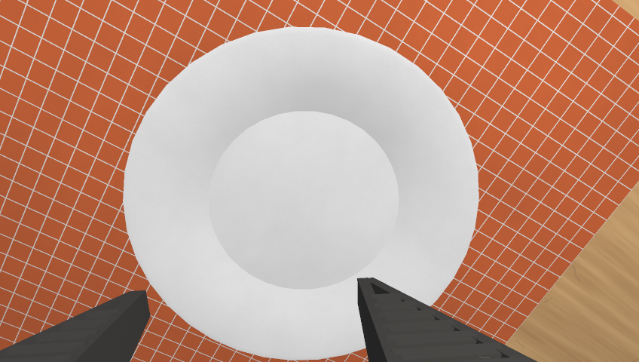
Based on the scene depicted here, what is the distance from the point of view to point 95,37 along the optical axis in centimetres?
20.2

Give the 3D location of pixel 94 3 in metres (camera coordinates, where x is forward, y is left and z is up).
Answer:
(0.198, 0.110, 0.086)

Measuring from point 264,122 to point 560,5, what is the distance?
165mm

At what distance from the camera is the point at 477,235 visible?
248 mm

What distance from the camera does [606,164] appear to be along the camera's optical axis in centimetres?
23.9

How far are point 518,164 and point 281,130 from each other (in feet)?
0.455

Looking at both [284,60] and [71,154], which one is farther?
[71,154]

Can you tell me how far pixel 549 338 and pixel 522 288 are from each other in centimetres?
4.8

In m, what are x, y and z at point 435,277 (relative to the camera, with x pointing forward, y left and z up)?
(0.237, -0.068, -0.056)

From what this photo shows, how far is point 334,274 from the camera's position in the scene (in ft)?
0.807

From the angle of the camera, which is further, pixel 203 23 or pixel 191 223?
pixel 191 223

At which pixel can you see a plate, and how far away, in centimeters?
(298, 189), 22.8 centimeters

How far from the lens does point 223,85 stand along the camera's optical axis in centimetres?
20.0

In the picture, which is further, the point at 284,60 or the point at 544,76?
the point at 544,76

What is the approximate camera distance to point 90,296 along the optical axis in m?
0.245

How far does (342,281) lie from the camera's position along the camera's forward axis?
0.247 meters

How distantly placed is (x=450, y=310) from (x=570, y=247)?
8.4 cm

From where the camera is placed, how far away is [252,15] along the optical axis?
204 mm
